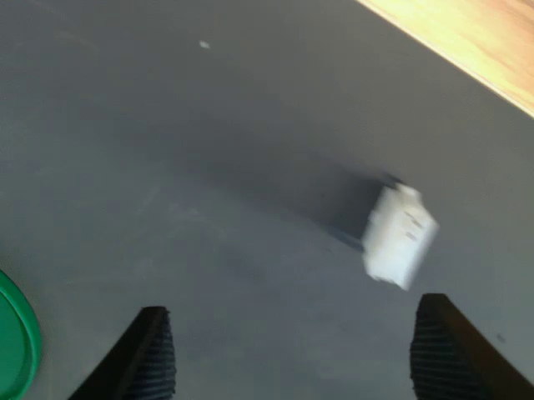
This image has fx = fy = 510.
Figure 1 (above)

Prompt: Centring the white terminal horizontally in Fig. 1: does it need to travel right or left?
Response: left

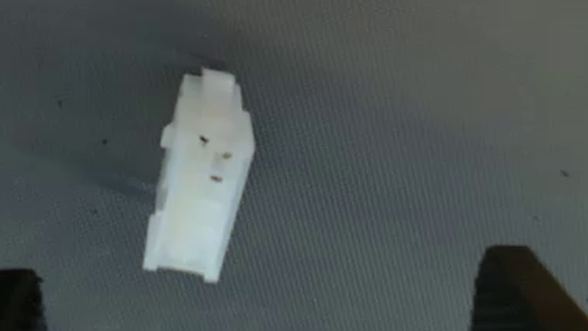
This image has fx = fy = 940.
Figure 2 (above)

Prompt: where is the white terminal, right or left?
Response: left

